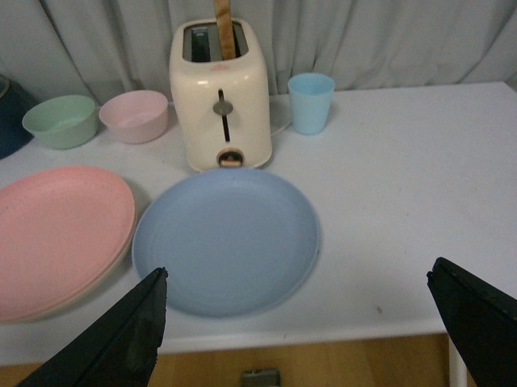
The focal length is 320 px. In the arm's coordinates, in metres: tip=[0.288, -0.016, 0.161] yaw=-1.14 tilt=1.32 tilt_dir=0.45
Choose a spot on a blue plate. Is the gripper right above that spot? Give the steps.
Blue plate: pixel (226, 239)
Where the gripper would land: below the image
Gap right in the image: about -0.061 m
Gap up in the image: about 0.200 m
Image right, in the arm's axes = (cos(yaw), sin(yaw)) = (cos(-1.14), sin(-1.14)) = (0.418, -0.909)
Image up, in the arm's axes = (-sin(yaw), cos(yaw)) = (0.909, 0.418)
Move = gap right * image right + gap up * image up = -0.061 * (0.418, -0.909) + 0.200 * (0.909, 0.418) = (0.156, 0.139) m
Goal = tip + move = (0.288, -0.016) + (0.156, 0.139) = (0.444, 0.123) m
Distance to move = sqrt(0.156^2 + 0.139^2) = 0.209 m
Lined up (within 0.02 m)? 0.209 >= 0.02, so no
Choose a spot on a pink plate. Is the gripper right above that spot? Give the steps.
Pink plate: pixel (56, 234)
Where the gripper would land: below the image
Gap right in the image: about -0.291 m
Gap up in the image: about 0.210 m
Image right, in the arm's axes = (cos(yaw), sin(yaw)) = (cos(-1.14), sin(-1.14)) = (0.418, -0.909)
Image up, in the arm's axes = (-sin(yaw), cos(yaw)) = (0.909, 0.418)
Move = gap right * image right + gap up * image up = -0.291 * (0.418, -0.909) + 0.210 * (0.909, 0.418) = (0.069, 0.352) m
Goal = tip + move = (0.288, -0.016) + (0.069, 0.352) = (0.357, 0.336) m
Distance to move = sqrt(0.069^2 + 0.352^2) = 0.359 m
Lined up (within 0.02 m)? 0.359 >= 0.02, so no
